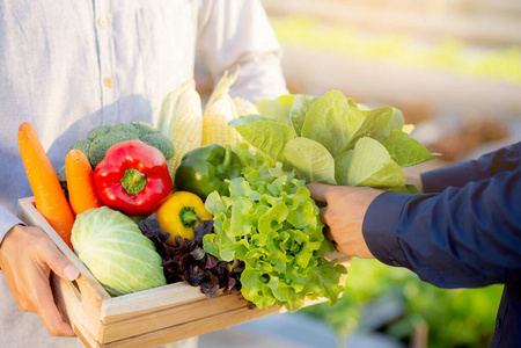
1. Ignore everything else; how wide is the red bell pepper near <133, 178>?
Options: 3.4 in | 7.3 in | 1.6 in
3.4 in
2. will need to grip the carrot near <45, 183>, how wide is it
Options: 6.4 in | 2.3 in | 1.3 in | 3.8 in
1.3 in
3. How far is the green broccoli near <120, 136> away from the green leafy vegetable near <335, 139>?
Options: 5.3 in | 10.8 in
10.8 in
4. how wide is the corn cob near <182, 122>, more than 1 in?
Options: No | Yes
Yes
